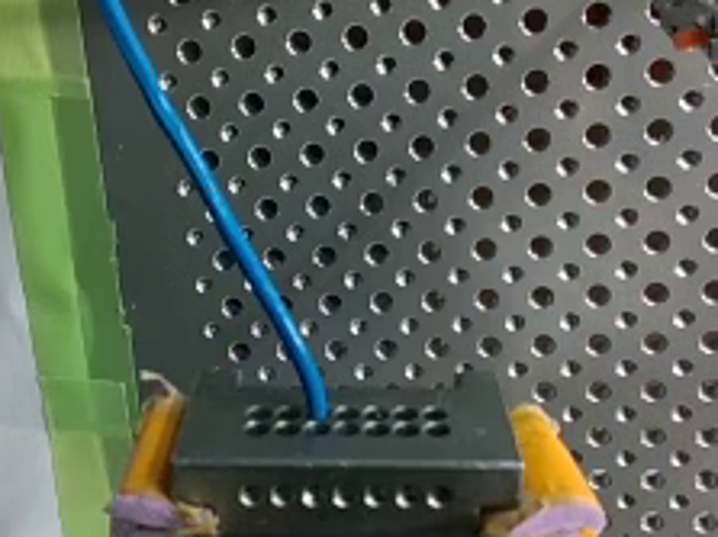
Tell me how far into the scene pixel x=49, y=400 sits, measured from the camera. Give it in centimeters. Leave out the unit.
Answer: 41.1
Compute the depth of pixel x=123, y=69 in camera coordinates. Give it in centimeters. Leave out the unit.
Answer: 35.1
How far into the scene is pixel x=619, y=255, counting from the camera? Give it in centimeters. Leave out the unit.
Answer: 35.1
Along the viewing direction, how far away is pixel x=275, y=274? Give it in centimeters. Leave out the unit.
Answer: 37.4
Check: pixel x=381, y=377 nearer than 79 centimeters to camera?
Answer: yes
